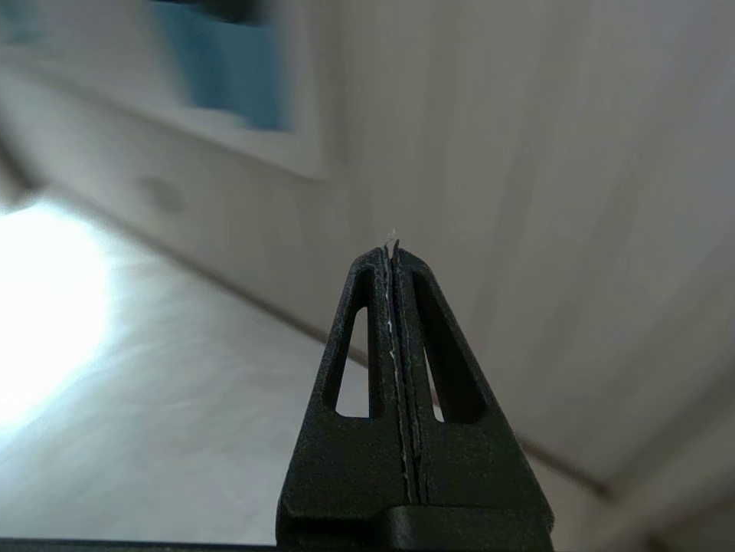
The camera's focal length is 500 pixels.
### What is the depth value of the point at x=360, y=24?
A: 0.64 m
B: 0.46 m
A: 0.64 m

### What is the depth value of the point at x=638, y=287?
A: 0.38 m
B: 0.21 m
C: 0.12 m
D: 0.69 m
D: 0.69 m

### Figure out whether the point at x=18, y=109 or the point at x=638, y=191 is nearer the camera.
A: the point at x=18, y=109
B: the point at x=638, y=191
B: the point at x=638, y=191

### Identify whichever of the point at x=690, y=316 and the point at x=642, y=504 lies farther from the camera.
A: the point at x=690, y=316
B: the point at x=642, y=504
B: the point at x=642, y=504

